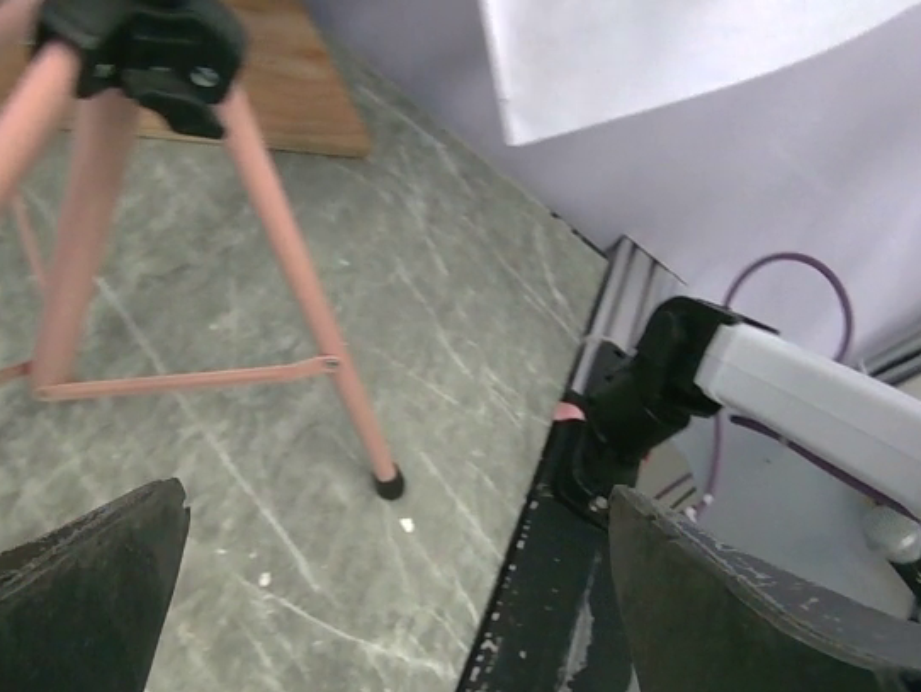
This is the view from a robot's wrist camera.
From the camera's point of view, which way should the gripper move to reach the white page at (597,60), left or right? right
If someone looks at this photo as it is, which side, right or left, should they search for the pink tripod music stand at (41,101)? left
